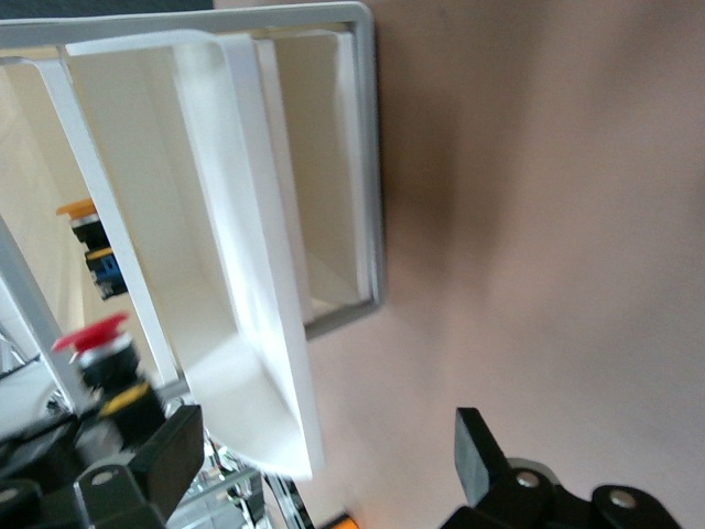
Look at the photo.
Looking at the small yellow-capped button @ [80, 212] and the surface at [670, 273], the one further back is the small yellow-capped button @ [80, 212].
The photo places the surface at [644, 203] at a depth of 200 millimetres.
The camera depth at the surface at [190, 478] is 139 millimetres.
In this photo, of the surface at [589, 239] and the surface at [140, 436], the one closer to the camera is the surface at [589, 239].
